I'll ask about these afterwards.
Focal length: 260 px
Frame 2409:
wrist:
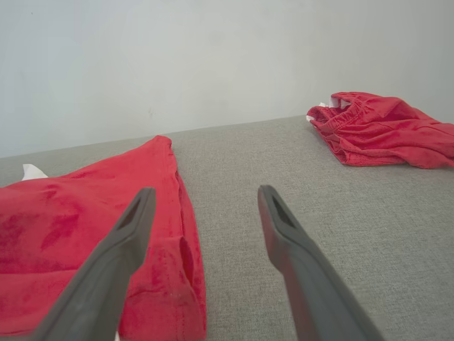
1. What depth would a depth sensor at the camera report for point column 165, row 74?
Roughly 0.594 meters from the viewpoint.
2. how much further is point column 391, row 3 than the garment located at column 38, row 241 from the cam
0.341 meters more distance.
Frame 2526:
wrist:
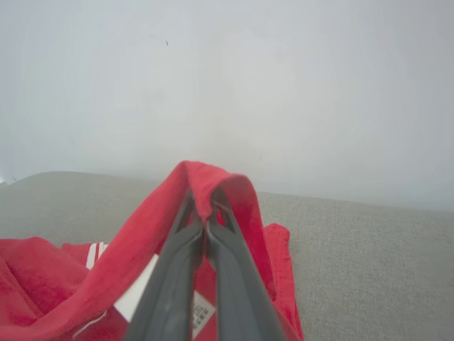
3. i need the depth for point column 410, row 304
Depth: 0.224 meters.
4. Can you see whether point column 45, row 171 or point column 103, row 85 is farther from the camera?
Point column 45, row 171, I'd say.
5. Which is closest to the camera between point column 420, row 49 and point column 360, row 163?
Point column 420, row 49, it seems.
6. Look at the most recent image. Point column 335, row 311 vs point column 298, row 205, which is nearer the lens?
Going with point column 335, row 311.
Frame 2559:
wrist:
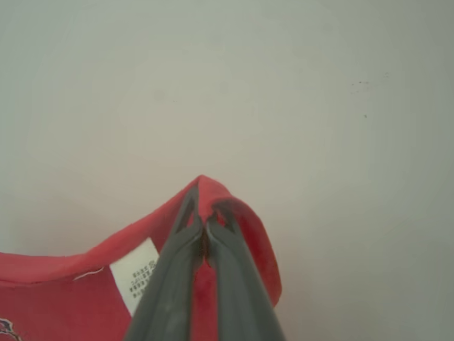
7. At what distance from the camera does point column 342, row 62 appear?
0.262 meters or so.
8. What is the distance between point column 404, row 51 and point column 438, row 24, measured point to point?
They're about 0.032 meters apart.
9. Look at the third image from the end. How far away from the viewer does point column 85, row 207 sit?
About 0.223 meters from the camera.
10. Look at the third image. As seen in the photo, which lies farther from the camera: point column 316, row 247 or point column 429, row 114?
Point column 316, row 247 is deeper.
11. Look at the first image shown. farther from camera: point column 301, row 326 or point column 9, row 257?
Probably point column 9, row 257.
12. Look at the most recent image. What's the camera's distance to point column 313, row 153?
Close to 0.286 meters.
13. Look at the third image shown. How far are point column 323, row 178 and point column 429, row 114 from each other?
Roughly 0.110 meters in a straight line.
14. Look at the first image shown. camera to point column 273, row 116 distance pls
The camera is 0.650 meters from point column 273, row 116.
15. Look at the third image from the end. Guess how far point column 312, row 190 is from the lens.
Approximately 0.270 meters.
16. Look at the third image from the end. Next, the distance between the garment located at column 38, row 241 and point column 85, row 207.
Best guess: 0.047 meters.
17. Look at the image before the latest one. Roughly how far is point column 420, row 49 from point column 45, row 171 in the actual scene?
roughly 1.073 meters
